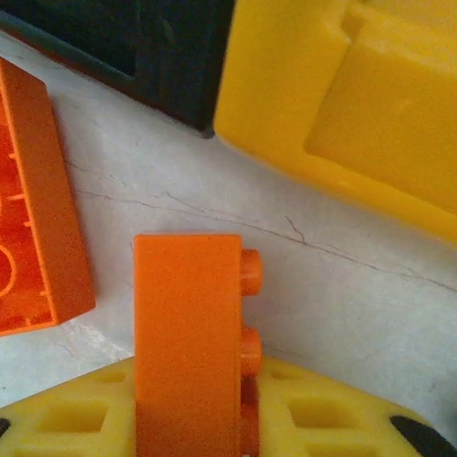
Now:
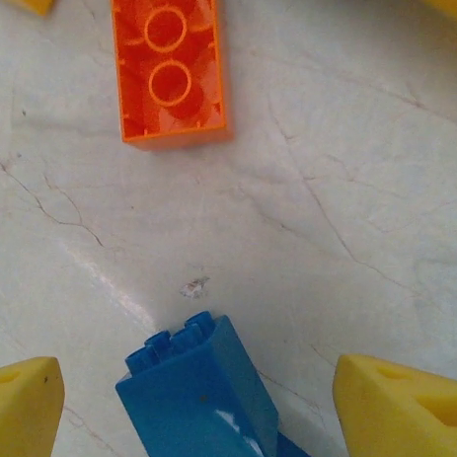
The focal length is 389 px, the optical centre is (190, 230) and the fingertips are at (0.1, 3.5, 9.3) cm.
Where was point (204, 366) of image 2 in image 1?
out of view
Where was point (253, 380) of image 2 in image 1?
out of view
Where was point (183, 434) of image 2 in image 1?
out of view
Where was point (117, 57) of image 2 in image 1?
out of view
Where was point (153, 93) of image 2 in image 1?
out of view
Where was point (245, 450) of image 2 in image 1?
out of view
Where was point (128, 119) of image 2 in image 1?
out of view
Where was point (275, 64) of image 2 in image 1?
[134, 208]
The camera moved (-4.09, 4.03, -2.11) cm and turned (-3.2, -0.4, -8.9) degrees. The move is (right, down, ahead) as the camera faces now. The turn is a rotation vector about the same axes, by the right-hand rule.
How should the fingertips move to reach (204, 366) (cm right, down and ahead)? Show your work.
Same point in image 1: out of view, so can't triangulate
Estimated depth ≈ 10.4 cm
Right of the camera = (x − centre x) × depth / focal length = (204 − 190) × 10.4 / 389 = 0.4 cm
Down from the camera = (y − centre y) × depth / focal length = (366 − 230) × 10.4 / 389 = 3.6 cm
Offset = (right, down, depth) − fingertips = (0.4, 3.6, 10.4) − (0.1, 3.5, 9.3) = (0.3, 0.1, 1.1) cm
Would the fingertips close on that exact spot? maybe
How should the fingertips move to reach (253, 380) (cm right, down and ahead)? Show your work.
Same point in image 1: out of view, so can't triangulate
Estimated depth ≈ 12.3 cm
Right of the camera = (x − centre x) × depth / focal length = (253 − 190) × 12.3 / 389 = 2.0 cm
Down from the camera = (y − centre y) × depth / focal length = (380 − 230) × 12.3 / 389 = 4.7 cm
Offset = (right, down, depth) − fingertips = (2.0, 4.7, 12.3) − (0.1, 3.5, 9.3) = (1.9, 1.2, 3.0) cm
Would the fingertips close on that exact spot? no
